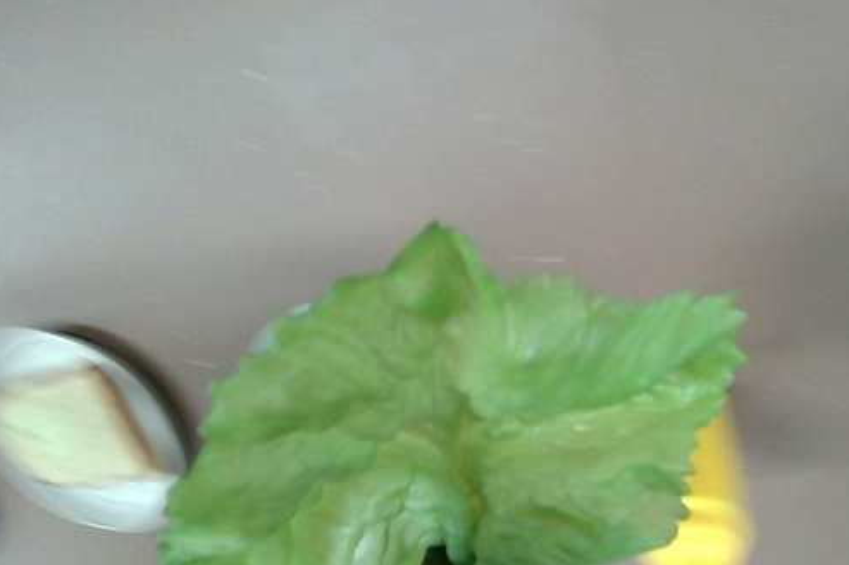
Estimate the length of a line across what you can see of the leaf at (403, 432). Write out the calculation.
Real size: about 11.4 cm
Endpoints: (215, 386), (687, 502)
Size in pixels = sqrt((687 - 215)^2 + (502 - 386)^2) = 486 px
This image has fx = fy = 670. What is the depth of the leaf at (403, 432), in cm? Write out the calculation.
Distance from the camera = focal length * real size / size in pixels = 670 * 11.4 / 486 = 15.7 cm
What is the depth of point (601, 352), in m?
0.152
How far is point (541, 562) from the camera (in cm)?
15.2
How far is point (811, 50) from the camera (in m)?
0.345
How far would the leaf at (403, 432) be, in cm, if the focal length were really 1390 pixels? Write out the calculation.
Distance from the camera = focal length * real size / size in pixels = 1390 * 11.4 / 486 = 32.6 cm
